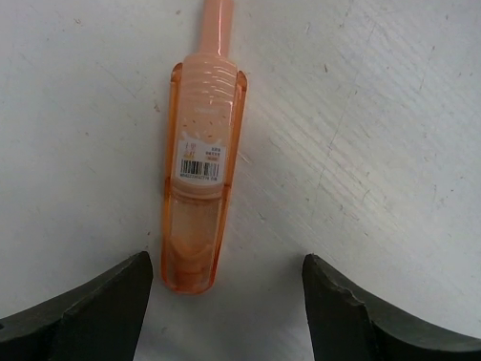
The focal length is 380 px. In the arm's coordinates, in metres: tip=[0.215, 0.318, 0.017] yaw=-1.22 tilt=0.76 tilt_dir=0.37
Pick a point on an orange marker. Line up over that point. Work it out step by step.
Orange marker: at (208, 85)
Going straight down, the gripper lands at: (226, 263)
Offset right in the image ≈ -0.006 m
Offset up in the image ≈ 0.066 m
Image right, in the arm's axes = (cos(yaw), sin(yaw)) = (cos(-1.22), sin(-1.22)) = (0.344, -0.939)
Image up, in the arm's axes = (-sin(yaw), cos(yaw)) = (0.939, 0.344)
Move = offset right × image right + offset up × image up = -0.006 × (0.344, -0.939) + 0.066 × (0.939, 0.344) = (0.060, 0.028) m
New position = tip + move = (0.215, 0.318) + (0.060, 0.028) = (0.275, 0.346) m
Distance to move = √(0.060² + 0.028²) = 0.066 m
Lined up before the move (within 0.02 m)? 0.066 ≥ 0.02, so no
